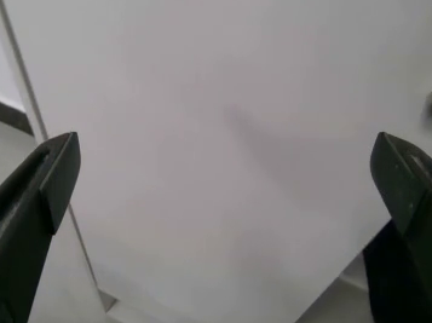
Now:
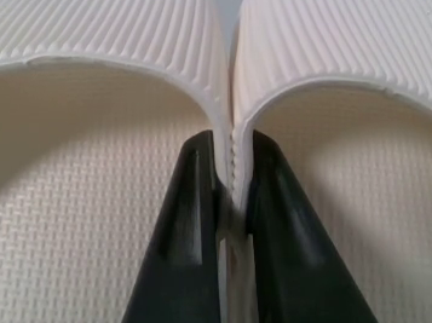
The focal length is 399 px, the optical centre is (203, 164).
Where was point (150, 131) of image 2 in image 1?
out of view
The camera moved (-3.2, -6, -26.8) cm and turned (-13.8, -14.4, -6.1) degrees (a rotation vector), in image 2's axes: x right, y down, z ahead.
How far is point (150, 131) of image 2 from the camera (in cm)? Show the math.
Match in image 1: out of view, so can't triangulate
Depth ≈ 13.3 cm
